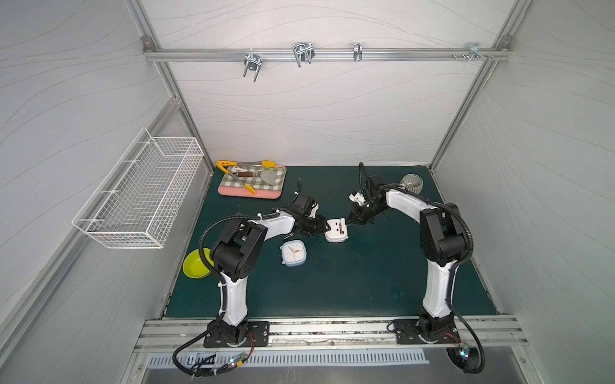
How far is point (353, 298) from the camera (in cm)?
82.4
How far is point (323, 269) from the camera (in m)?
0.891
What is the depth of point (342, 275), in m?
0.893
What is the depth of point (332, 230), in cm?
94.8
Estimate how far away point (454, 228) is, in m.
0.561
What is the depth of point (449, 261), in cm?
56.6
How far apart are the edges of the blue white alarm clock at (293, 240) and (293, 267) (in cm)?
10.2
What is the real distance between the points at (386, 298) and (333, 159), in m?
0.703
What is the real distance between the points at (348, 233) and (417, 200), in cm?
38.7
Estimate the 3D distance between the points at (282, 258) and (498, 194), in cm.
81.3
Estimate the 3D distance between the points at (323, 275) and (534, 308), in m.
0.662
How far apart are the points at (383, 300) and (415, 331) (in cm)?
12.8
